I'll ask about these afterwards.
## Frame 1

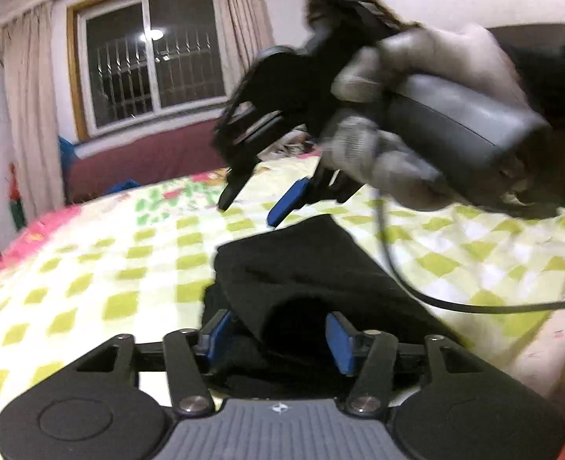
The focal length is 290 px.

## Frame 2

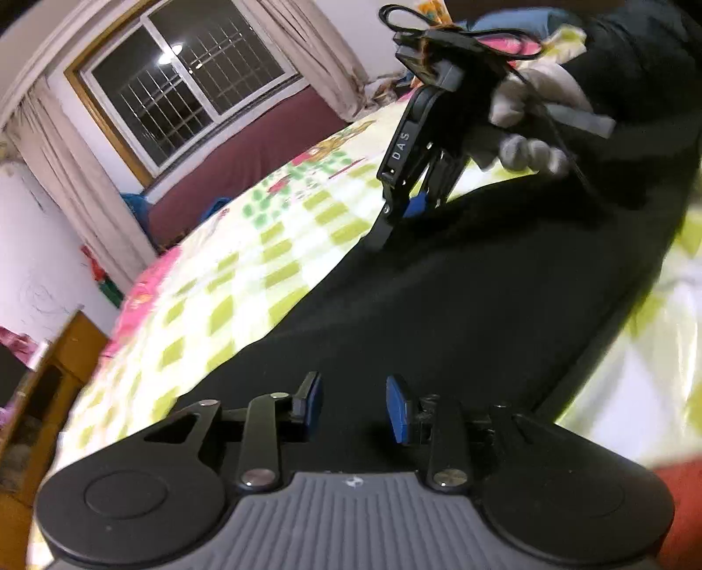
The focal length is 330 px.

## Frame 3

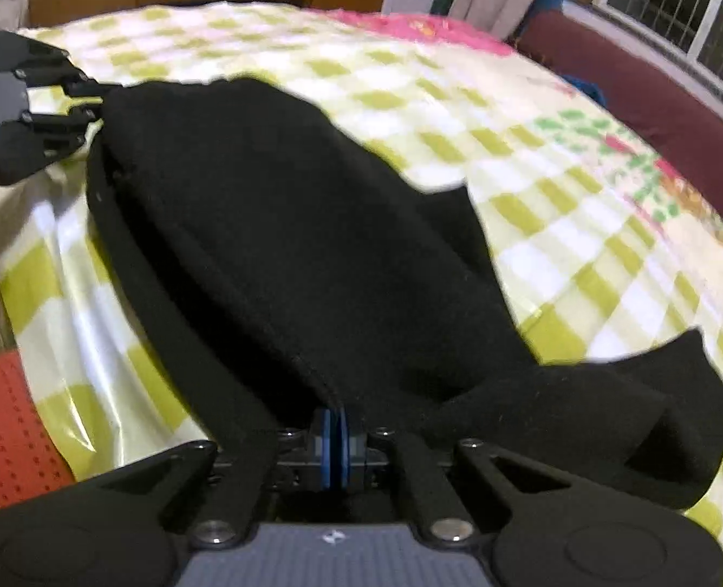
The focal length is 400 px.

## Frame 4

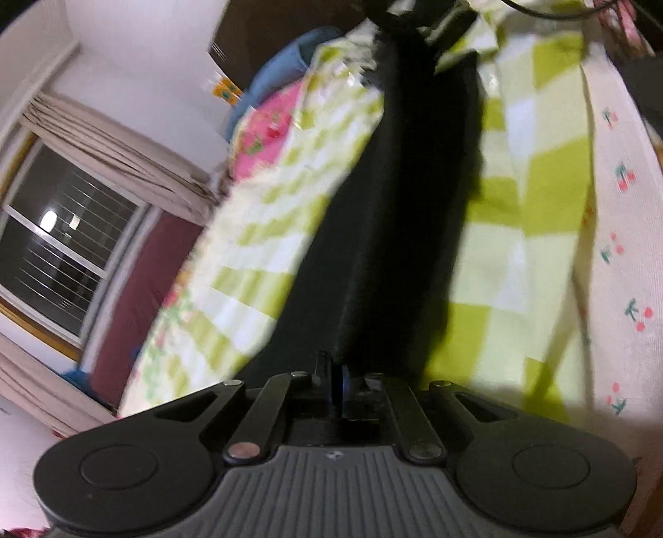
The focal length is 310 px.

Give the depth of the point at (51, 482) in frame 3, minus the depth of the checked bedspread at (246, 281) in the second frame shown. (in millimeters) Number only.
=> -350
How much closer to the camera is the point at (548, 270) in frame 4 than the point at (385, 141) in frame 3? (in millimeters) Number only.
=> 263
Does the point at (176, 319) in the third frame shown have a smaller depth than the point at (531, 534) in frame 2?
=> no
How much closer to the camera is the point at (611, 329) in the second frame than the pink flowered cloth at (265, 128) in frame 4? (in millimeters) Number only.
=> 674
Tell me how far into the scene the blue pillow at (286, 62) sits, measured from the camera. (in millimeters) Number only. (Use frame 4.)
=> 663
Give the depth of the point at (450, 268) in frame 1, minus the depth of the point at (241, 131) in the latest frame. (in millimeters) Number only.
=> -686
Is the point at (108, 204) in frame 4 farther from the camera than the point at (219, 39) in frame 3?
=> yes
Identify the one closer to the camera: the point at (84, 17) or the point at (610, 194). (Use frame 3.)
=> point at (610, 194)
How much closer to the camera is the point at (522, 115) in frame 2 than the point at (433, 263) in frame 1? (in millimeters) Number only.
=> 222
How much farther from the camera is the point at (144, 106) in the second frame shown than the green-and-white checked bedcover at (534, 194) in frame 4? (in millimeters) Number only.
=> 1574
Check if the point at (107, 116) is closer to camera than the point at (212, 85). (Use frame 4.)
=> no
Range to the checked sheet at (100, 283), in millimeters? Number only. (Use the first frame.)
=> 436
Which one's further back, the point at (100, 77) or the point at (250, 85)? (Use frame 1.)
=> point at (100, 77)
